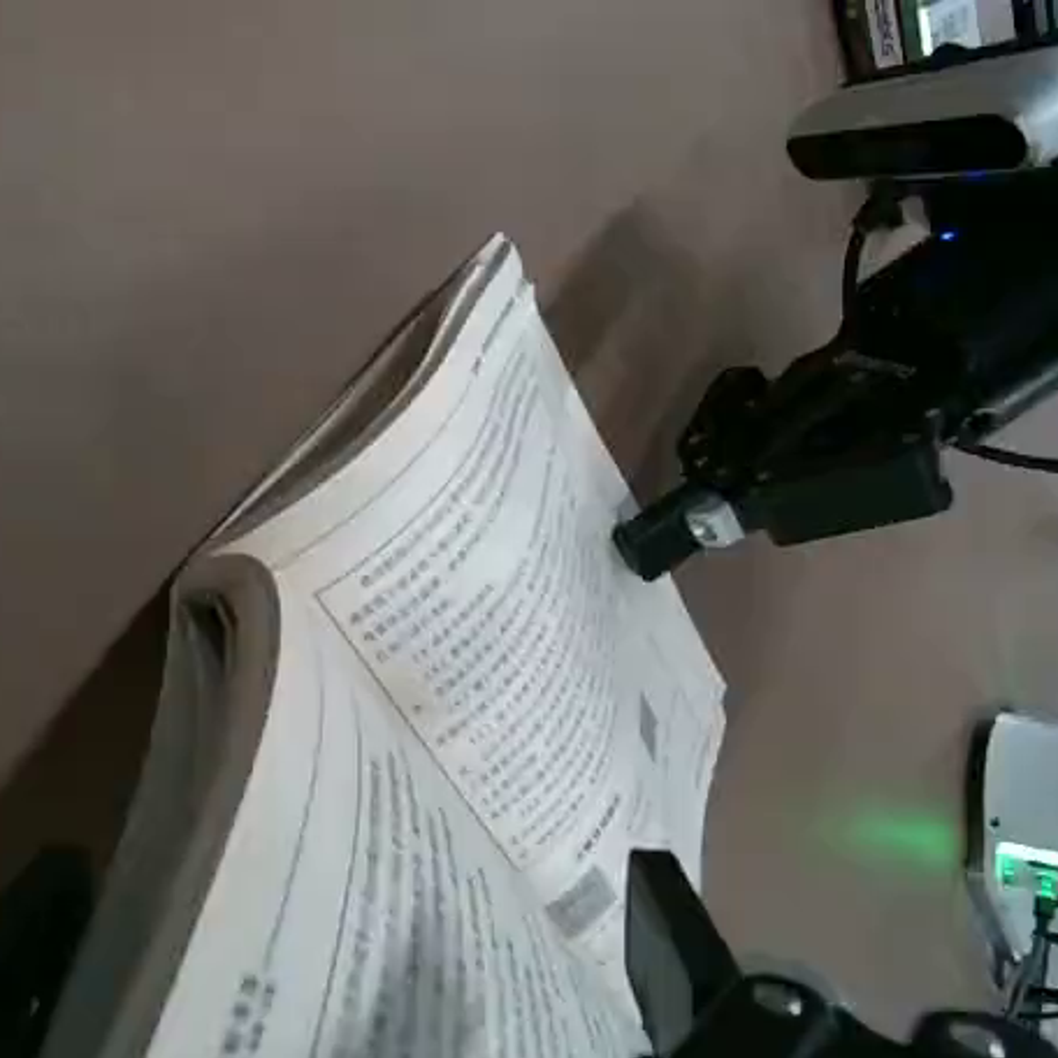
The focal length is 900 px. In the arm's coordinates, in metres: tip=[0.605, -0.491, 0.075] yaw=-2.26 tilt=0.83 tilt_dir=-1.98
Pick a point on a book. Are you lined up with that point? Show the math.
Book: at (435, 713)
Spot straight below the gripper: (339, 854)
Offset right in the image ≈ 0.071 m
Offset up in the image ≈ 0.018 m
Image right, in the arm's axes = (cos(yaw), sin(yaw)) = (cos(-2.26), sin(-2.26)) = (-0.636, -0.772)
Image up, in the arm's axes = (-sin(yaw), cos(yaw)) = (0.772, -0.636)
Move = offset right × image right + offset up × image up = 0.071 × (-0.636, -0.772) + 0.018 × (0.772, -0.636) = (-0.031, -0.066) m
Goal = tip + move = (0.605, -0.491) + (-0.031, -0.066) = (0.574, -0.557) m
Length of the move = √((-0.031)² + (-0.066)²) = 0.073 m
Lined up (within 0.02 m)? 0.073 ≥ 0.02, so no
